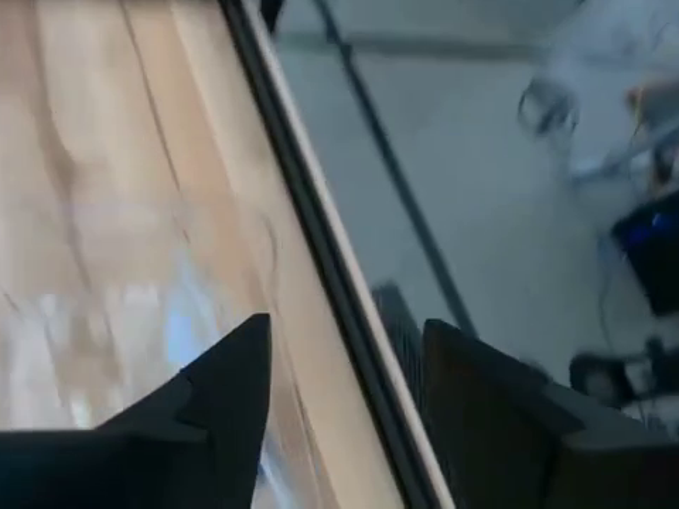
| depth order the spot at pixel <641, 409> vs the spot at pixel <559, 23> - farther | the spot at pixel <559, 23> |
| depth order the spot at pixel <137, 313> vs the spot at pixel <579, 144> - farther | the spot at pixel <579, 144> |
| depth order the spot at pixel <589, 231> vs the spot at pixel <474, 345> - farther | the spot at pixel <589, 231> |
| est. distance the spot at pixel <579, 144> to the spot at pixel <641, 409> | 1.33m |
